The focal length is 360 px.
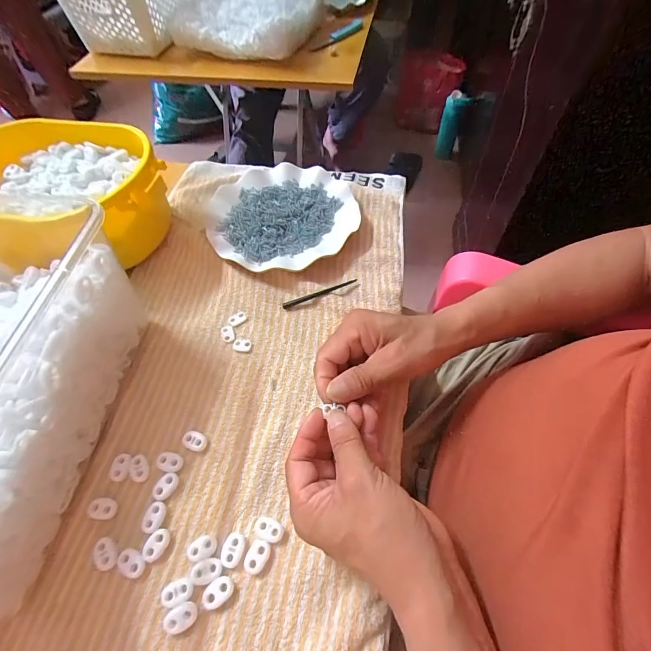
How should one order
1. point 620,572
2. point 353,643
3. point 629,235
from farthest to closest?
1. point 629,235
2. point 353,643
3. point 620,572

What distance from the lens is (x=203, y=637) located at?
24.6cm

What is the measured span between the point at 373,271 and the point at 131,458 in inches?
11.88

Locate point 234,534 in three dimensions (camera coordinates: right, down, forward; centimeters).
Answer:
(-7.0, 16.1, 27.4)

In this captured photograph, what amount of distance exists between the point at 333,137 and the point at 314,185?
0.971 meters

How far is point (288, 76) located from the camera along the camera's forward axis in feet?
2.283

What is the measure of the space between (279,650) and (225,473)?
0.409 ft

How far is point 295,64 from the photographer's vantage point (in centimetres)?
72.4

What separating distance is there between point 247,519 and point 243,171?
0.448 meters

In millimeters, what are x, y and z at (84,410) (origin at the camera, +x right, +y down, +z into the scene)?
(-197, 69, 291)

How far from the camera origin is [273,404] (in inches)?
13.10

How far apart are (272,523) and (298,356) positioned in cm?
14.8

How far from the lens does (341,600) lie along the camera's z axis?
25.1 centimetres

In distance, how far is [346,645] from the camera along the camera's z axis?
0.768ft

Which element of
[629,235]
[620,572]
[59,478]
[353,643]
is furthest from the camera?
[629,235]

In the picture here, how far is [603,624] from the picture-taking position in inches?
6.82

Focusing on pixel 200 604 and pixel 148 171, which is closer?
pixel 200 604

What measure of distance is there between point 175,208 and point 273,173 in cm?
13.9

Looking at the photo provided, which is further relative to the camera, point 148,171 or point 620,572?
point 148,171

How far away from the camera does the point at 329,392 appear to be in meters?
0.279

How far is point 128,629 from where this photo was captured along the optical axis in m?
0.250

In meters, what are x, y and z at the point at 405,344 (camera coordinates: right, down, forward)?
(0.062, 0.014, 0.275)

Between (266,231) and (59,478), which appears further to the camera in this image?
(266,231)
